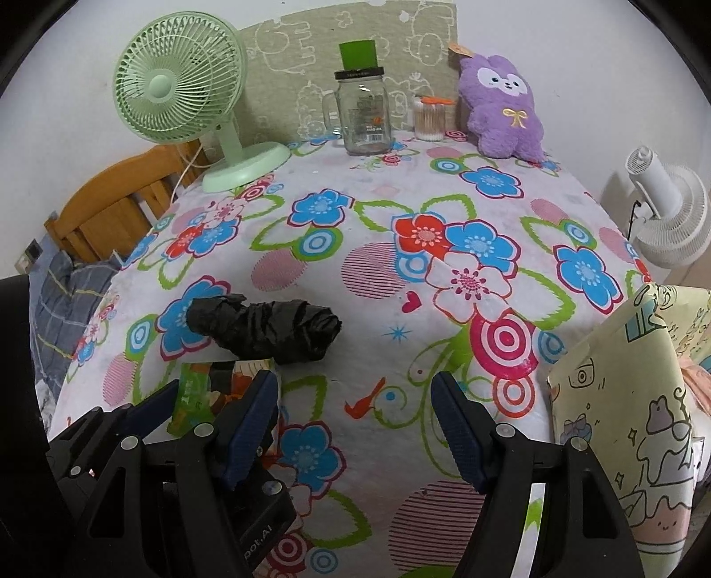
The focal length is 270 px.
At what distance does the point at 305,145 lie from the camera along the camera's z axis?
0.451m

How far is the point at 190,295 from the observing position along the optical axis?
0.769 ft

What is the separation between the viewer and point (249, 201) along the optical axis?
0.337m

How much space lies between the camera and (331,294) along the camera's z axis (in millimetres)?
208

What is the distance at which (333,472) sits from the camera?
0.129 meters

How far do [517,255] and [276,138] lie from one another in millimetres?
506

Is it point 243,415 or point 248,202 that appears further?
point 248,202

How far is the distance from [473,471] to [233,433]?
7.3 cm

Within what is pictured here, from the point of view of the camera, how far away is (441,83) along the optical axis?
362mm

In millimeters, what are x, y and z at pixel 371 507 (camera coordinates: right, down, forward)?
(10, 105, 114)

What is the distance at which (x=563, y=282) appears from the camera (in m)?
0.182

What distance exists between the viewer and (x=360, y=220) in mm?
263

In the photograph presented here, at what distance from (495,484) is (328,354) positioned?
0.135m

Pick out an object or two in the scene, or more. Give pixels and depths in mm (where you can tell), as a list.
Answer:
- cotton swab jar (430, 117): 361 mm
- pale yellow cartoon-printed bag (622, 409)
- purple plush toy (502, 107): 286 mm
- green desk fan (186, 89)
- glass mason jar mug (361, 116)

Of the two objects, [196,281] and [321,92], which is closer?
[196,281]

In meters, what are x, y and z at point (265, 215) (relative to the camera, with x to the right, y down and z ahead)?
(-0.103, -0.105, 0.300)

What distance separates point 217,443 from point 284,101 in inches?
22.22

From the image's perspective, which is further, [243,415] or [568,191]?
[568,191]
